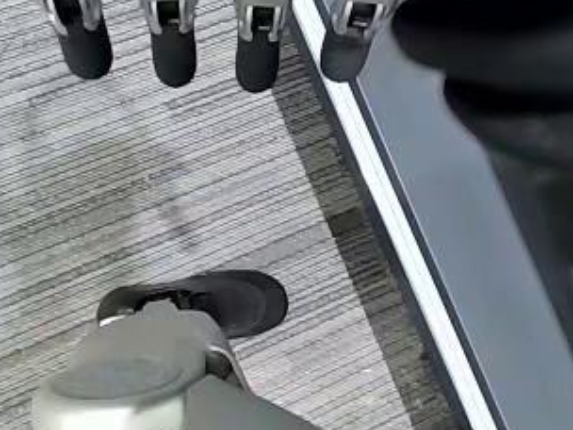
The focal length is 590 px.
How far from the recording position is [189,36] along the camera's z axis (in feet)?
0.600

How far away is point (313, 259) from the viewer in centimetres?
65.7

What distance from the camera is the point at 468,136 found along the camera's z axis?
528 mm

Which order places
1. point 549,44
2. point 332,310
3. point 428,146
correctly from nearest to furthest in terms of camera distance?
point 549,44 → point 428,146 → point 332,310

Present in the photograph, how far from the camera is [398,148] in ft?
1.682

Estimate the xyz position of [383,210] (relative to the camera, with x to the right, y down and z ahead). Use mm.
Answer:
(82, -5, 506)

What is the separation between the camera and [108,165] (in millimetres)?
613

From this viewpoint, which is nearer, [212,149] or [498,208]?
[498,208]

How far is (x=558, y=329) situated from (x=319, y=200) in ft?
0.855

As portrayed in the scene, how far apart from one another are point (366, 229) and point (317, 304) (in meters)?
0.101

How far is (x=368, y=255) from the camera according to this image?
67.1 cm

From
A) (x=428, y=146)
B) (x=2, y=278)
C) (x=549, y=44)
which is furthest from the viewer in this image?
(x=2, y=278)

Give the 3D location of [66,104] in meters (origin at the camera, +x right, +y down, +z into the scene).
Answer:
(-0.235, -0.118, 0.606)

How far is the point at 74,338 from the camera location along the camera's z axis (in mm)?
598

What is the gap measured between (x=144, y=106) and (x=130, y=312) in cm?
22.6

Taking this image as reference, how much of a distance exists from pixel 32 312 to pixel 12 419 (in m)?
0.105

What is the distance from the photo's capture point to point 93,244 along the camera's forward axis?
606mm

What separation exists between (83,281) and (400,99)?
1.195 ft

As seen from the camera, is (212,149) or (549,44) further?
(212,149)

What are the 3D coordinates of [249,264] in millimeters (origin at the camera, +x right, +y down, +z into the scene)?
(-41, 54, 640)

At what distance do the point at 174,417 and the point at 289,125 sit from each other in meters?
0.446

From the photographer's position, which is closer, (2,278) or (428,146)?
(428,146)

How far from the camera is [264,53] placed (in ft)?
0.605
